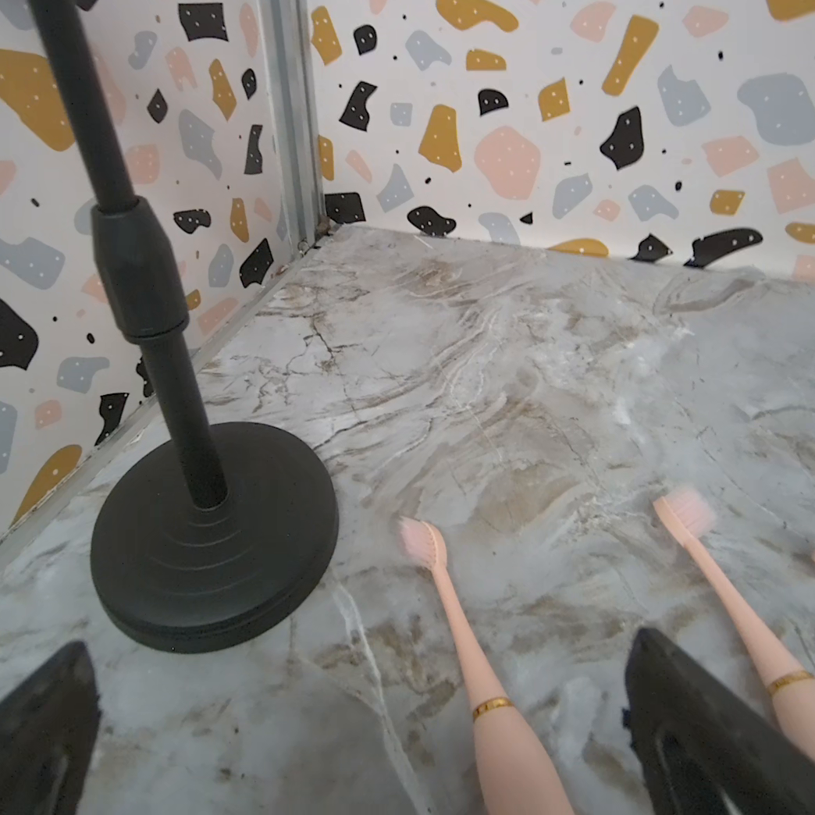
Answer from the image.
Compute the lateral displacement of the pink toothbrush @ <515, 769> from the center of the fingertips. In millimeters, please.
right: 49 millimeters
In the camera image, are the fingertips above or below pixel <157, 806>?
above
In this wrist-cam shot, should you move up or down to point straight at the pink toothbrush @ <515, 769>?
down
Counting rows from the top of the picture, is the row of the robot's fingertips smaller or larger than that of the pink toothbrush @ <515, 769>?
smaller
